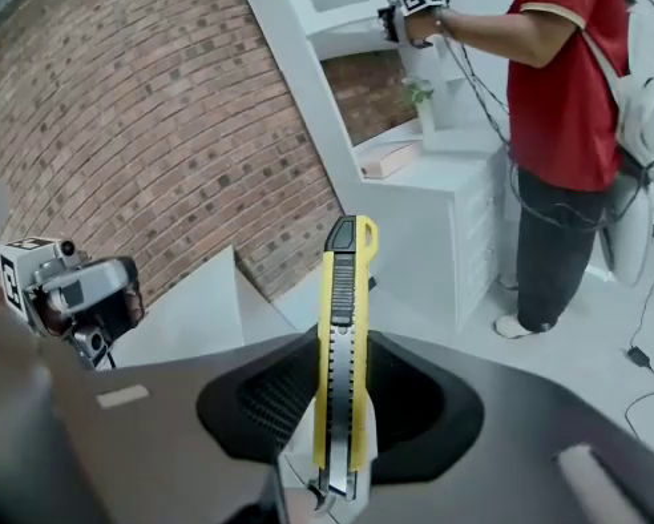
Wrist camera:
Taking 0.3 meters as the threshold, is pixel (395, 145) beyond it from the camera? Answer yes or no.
Yes.

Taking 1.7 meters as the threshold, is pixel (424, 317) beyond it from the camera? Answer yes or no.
No.

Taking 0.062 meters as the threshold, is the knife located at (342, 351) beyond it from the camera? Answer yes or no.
Yes.

